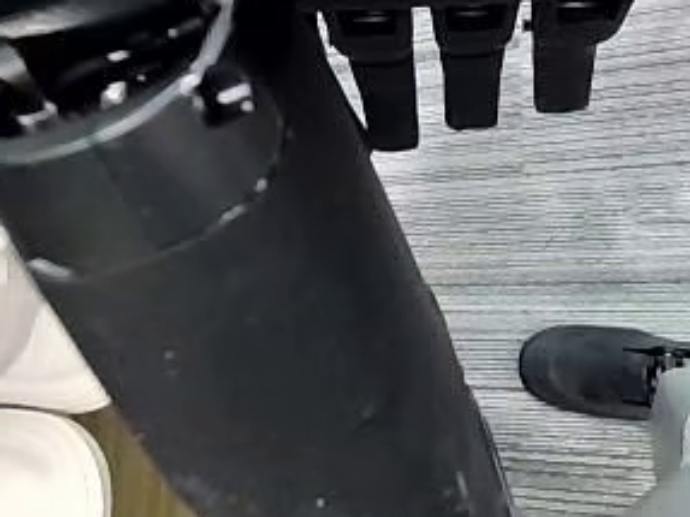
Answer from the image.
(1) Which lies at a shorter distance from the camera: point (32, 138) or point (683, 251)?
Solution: point (32, 138)
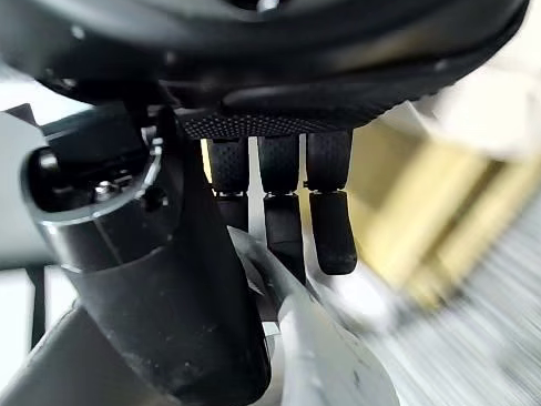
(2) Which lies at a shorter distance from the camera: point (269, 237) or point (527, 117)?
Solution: point (269, 237)
